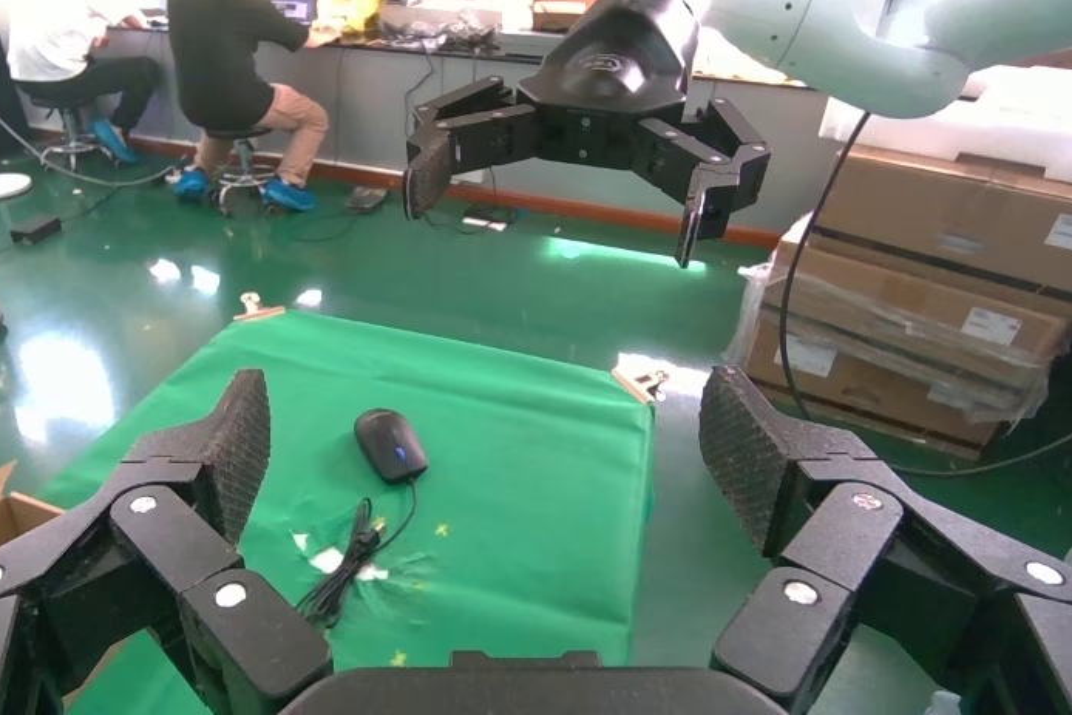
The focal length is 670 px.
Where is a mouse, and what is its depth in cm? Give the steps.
Location: (386, 433)
Edge pixels: (374, 409), (406, 481)
Size in pixels = sqrt((406 - 374)^2 + (481 - 409)^2) = 79 px
True size ≈ 8.7 cm
Depth = focal length * true size / size in pixels = 670 * 8.7 / 79 = 73.8 cm
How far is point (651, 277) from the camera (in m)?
2.939
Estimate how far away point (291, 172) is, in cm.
352.2
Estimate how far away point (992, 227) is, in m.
1.636
